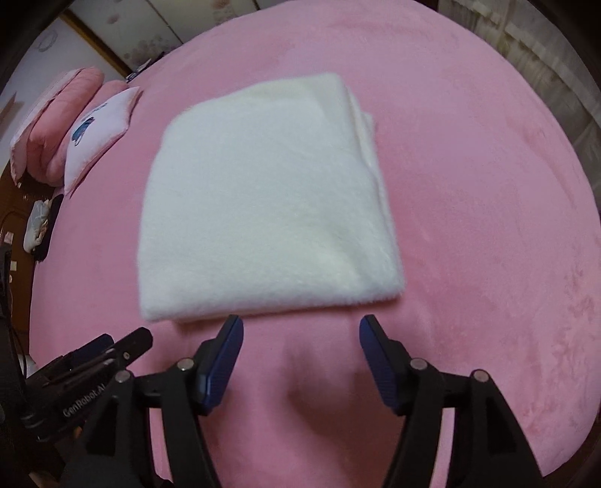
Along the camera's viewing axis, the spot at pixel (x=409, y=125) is 8.5 inches out.
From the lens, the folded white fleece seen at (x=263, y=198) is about 7.9 inches away.
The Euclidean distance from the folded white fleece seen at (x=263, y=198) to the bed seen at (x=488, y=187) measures 9.1 inches.
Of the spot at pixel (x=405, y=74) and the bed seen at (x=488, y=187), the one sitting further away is the spot at pixel (x=405, y=74).
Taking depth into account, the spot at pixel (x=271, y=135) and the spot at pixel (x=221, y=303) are 7.0 inches apart.
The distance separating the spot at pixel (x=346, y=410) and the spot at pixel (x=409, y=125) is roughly 12.0 inches.
